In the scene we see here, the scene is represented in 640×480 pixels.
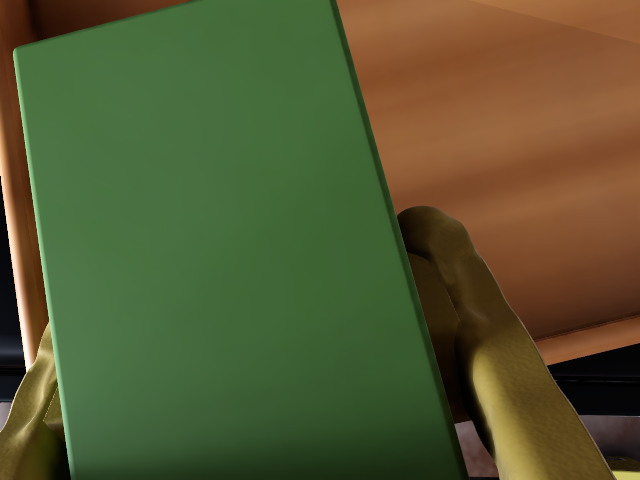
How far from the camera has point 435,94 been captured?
22.2cm

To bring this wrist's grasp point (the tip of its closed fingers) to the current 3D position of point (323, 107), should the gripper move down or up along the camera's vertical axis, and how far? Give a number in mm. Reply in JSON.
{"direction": "up", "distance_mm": 37}

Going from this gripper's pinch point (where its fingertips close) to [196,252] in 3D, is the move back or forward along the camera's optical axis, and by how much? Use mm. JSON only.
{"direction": "back", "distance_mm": 39}

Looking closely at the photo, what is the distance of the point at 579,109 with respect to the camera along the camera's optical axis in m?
0.217

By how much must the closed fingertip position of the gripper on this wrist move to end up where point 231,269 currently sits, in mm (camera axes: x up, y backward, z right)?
(10, 40, -2)

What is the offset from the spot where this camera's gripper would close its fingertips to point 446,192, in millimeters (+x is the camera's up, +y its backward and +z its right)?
(32, -80, 58)

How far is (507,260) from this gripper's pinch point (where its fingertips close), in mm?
107

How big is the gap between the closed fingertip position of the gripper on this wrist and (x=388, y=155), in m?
0.103

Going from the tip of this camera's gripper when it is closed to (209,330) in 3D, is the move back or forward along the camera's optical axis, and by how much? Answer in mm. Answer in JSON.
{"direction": "back", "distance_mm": 41}

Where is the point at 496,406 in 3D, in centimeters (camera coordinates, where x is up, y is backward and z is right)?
(-2.3, -8.2, 2.4)

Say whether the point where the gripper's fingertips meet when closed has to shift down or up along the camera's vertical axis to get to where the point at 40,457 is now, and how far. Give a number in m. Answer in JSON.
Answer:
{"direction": "down", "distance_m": 0.019}

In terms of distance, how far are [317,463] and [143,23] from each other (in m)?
0.079

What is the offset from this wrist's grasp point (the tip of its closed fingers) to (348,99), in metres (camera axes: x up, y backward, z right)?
(0.038, 0.035, 0.017)

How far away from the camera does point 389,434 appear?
0.088 metres

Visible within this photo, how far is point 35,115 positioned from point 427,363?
7.8 cm

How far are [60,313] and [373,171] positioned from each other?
0.181ft

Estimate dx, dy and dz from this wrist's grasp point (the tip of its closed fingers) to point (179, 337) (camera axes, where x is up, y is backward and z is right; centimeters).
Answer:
(0.0, 4.1, -1.0)

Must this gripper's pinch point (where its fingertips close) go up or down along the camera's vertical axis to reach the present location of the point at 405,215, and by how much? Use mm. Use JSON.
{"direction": "up", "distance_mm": 20}

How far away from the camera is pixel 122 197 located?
99 millimetres

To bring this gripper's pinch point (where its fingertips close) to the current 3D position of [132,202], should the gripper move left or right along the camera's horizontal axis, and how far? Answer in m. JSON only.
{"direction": "left", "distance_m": 0.019}
